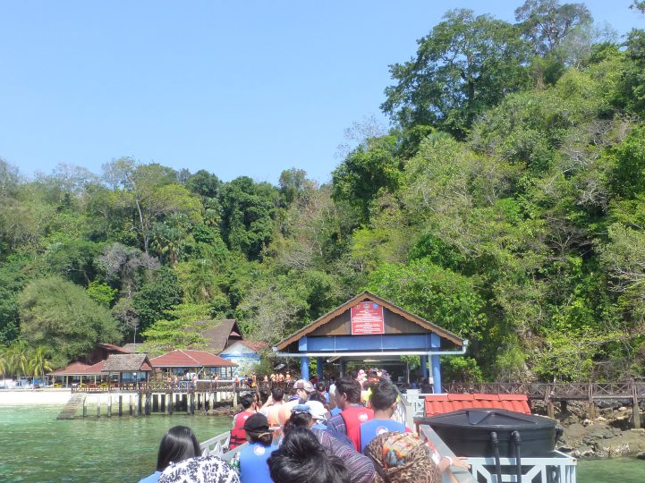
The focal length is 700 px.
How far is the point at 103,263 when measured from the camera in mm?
68604

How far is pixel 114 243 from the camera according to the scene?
69.6m

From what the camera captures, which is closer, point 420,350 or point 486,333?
point 420,350

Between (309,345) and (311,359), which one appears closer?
(309,345)

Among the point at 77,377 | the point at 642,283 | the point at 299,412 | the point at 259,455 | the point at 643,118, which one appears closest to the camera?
the point at 259,455

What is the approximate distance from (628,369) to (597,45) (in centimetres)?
3338

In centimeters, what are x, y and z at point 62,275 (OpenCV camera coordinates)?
(-2608, 344, 6919)

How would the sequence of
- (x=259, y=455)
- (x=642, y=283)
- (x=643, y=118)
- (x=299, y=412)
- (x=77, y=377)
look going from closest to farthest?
1. (x=259, y=455)
2. (x=299, y=412)
3. (x=642, y=283)
4. (x=643, y=118)
5. (x=77, y=377)

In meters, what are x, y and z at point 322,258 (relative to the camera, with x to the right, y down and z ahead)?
(-0.02, 1.15, 45.93)

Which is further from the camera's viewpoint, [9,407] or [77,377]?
[77,377]

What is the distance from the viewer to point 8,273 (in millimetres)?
70139

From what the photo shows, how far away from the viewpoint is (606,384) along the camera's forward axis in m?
26.4

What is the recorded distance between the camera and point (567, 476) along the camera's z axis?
6808 mm

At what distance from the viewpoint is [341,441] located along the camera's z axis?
172 inches

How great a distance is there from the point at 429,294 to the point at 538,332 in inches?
205

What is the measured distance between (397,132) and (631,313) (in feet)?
78.3

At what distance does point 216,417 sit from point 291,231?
30.0 metres

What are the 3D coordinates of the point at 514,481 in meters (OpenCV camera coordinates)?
(1.91, 2.39, 7.01)

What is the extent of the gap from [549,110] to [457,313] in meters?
14.0

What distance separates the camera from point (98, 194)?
77.3 metres

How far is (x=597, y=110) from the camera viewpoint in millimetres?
36282

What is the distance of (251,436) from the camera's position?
4736mm

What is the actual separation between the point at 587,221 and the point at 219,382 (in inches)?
982
